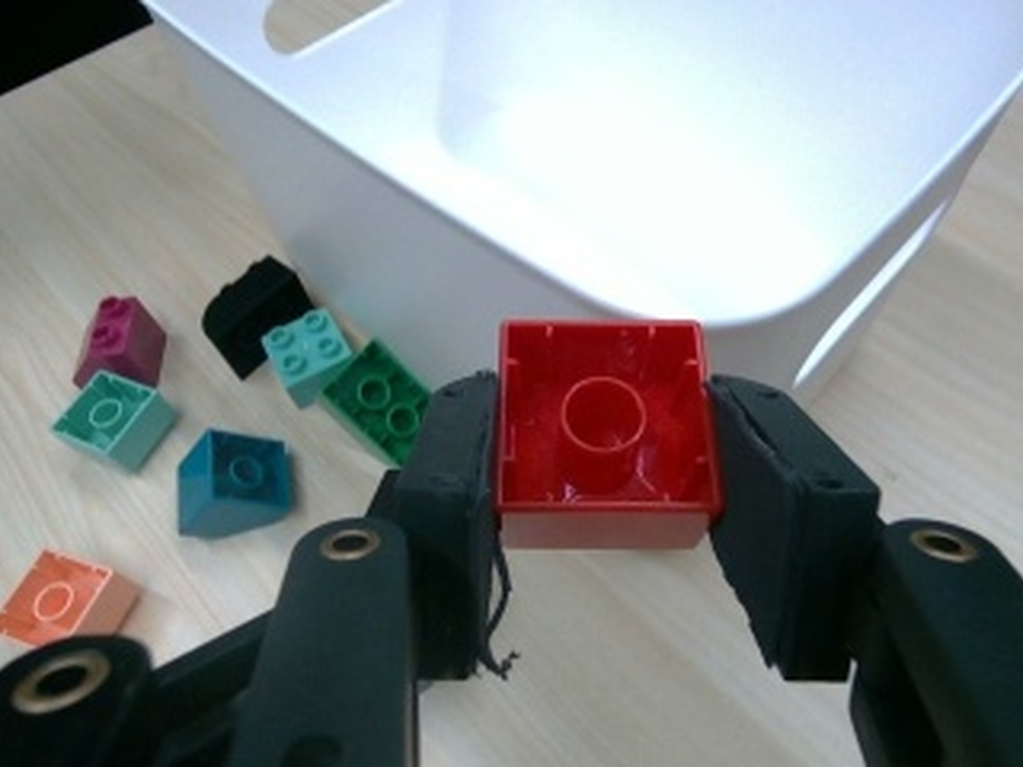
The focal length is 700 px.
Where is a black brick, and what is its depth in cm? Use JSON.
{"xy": [257, 311], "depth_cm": 30.2}
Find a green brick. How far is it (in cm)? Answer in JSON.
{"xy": [378, 401], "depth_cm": 28.3}
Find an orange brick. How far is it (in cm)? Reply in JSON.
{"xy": [59, 599], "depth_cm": 24.7}
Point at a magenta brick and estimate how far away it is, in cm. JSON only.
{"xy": [119, 337], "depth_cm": 29.6}
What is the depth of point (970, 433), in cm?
28.2
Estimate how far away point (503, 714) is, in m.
0.234
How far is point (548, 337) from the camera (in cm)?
11.0
